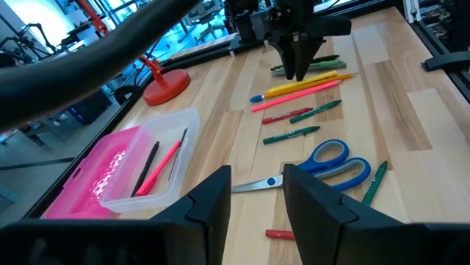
**What is the Euclidean distance from the gripper fingertips to the red pencil located at x=269, y=120 (cm)? Number only.**
31.0

